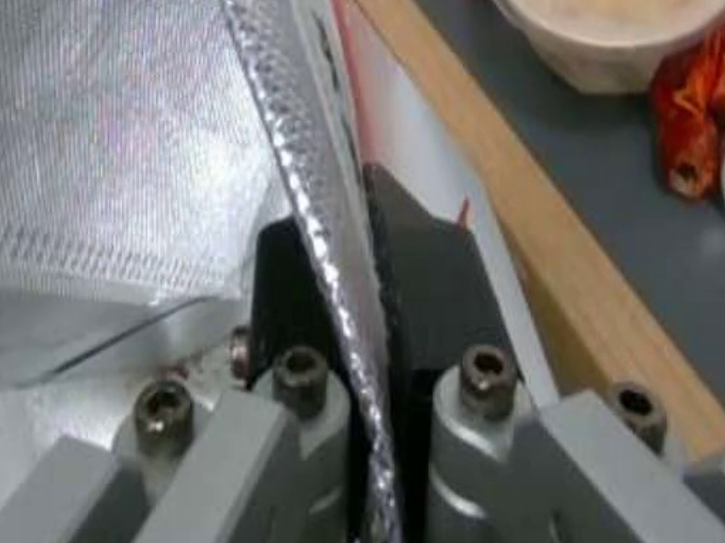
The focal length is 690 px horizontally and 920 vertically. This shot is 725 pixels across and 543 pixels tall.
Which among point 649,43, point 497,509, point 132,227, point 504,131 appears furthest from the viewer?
point 504,131

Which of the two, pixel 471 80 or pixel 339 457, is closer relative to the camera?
pixel 339 457

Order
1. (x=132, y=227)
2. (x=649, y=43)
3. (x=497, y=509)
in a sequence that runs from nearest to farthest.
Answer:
(x=497, y=509) < (x=132, y=227) < (x=649, y=43)

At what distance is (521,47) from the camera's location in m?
0.447

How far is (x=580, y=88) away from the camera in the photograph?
40.6 cm

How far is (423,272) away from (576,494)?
44mm

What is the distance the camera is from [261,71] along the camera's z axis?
9.6 centimetres

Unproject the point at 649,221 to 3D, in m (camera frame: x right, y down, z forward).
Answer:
(0.143, -0.020, 0.361)

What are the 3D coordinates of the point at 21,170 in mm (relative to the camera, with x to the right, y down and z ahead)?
(-85, -19, 163)

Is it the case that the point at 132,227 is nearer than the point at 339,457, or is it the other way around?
the point at 339,457

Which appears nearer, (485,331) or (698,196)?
(485,331)

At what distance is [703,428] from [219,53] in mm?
238

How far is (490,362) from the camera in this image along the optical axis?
10.2 centimetres

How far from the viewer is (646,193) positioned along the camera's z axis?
37.1 centimetres

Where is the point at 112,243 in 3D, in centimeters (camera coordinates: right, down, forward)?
(-6.9, -0.6, 18.4)

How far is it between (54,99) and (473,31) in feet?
1.136

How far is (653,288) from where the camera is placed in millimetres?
340

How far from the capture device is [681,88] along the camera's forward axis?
1.232 feet

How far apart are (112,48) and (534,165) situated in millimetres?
277

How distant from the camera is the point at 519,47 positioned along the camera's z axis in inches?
17.60

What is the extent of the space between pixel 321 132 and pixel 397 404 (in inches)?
1.28

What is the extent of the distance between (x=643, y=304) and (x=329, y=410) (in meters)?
0.272

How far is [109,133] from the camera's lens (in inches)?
6.70
